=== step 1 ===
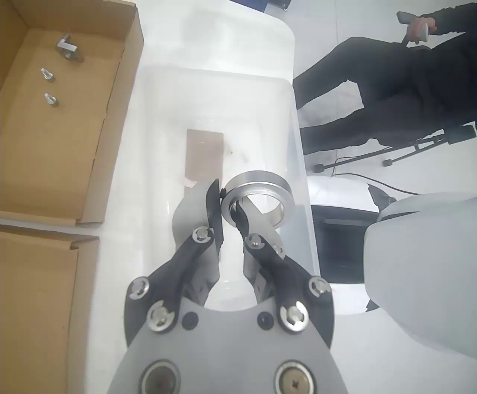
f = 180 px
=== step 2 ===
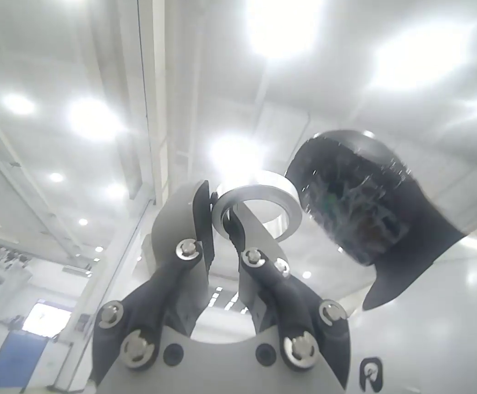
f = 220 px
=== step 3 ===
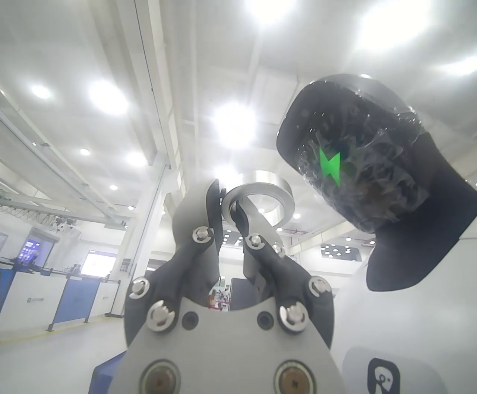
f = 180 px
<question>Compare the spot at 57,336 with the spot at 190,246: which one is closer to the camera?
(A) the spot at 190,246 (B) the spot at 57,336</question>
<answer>(A) the spot at 190,246</answer>
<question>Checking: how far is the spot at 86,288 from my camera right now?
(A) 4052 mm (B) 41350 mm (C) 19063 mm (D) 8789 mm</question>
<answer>(A) 4052 mm</answer>
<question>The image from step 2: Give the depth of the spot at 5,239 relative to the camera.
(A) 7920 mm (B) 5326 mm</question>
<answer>(B) 5326 mm</answer>
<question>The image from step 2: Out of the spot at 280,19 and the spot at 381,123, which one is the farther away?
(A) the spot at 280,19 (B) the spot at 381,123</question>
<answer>(B) the spot at 381,123</answer>
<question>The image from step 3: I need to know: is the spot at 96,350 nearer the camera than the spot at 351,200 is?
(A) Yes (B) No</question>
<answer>(B) No</answer>
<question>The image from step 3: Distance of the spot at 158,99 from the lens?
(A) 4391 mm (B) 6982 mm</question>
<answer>(A) 4391 mm</answer>
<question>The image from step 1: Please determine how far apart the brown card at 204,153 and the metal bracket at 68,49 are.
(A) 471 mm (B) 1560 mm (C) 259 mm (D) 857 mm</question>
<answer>(C) 259 mm</answer>
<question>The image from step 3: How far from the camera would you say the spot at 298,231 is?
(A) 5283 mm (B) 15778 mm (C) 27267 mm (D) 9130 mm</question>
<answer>(D) 9130 mm</answer>
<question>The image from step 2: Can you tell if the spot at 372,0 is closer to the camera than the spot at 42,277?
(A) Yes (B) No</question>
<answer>(A) Yes</answer>
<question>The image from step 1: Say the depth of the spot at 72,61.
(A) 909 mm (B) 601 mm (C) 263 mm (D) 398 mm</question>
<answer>(C) 263 mm</answer>
